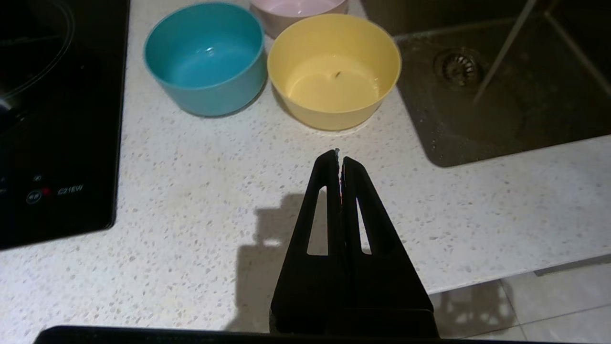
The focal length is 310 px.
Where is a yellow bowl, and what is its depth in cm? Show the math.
Location: (334, 60)
Edges: (294, 116), (367, 20)
Size in the image = sqrt((367 - 294)**2 + (116 - 20)**2) = 121 px
Real size ~ 12.0 cm
Distance = focal length * real size / size in the image = 310 * 12.0 / 121 = 30.7 cm
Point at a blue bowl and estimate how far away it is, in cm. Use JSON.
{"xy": [204, 51], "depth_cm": 34.4}
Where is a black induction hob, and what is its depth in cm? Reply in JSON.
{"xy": [62, 35], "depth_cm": 37.0}
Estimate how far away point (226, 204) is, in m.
0.283
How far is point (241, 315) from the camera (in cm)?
24.2
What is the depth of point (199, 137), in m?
0.315
